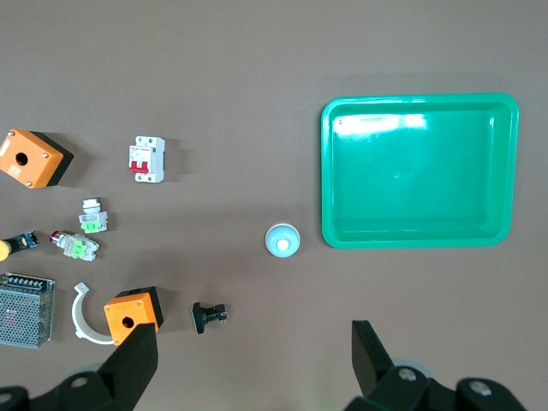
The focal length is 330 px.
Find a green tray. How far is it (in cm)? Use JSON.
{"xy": [419, 167], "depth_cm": 59.6}
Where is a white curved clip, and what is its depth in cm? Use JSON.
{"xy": [84, 331], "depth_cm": 64.4}
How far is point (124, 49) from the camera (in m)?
0.58
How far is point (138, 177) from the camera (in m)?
0.57
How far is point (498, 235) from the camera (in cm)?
58.2
